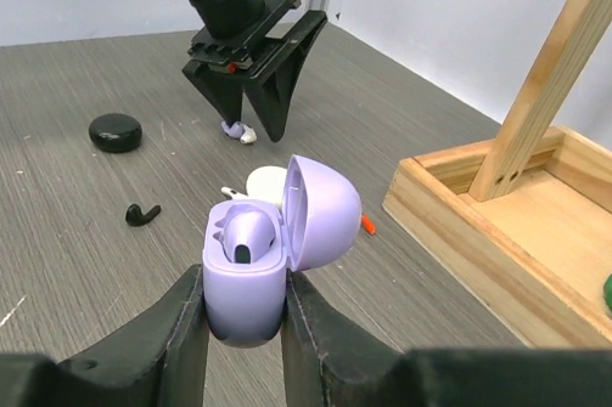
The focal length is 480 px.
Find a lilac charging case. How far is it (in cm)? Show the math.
Position in the image: (253, 241)
Opposite edges: (207, 313), (331, 169)
Span in the image = √((331 − 207)² + (313 − 169)²) = 190 px
Physical span ≈ 4.7 cm
Distance = focal length × physical span ÷ span in the image = 480 × 4.7 ÷ 190 = 11.9 cm
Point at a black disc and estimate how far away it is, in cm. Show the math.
Position in the image: (116, 134)
Opposite edges: (89, 133), (141, 133)
Span in the image = 141 − 89 = 52 px
Physical span ≈ 4.7 cm
Distance = focal length × physical span ÷ span in the image = 480 × 4.7 ÷ 52 = 43.4 cm
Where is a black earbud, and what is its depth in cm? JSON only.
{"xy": [134, 219], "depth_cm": 37.2}
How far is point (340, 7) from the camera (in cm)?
83.2
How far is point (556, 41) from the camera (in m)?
0.360
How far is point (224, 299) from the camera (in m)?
0.111
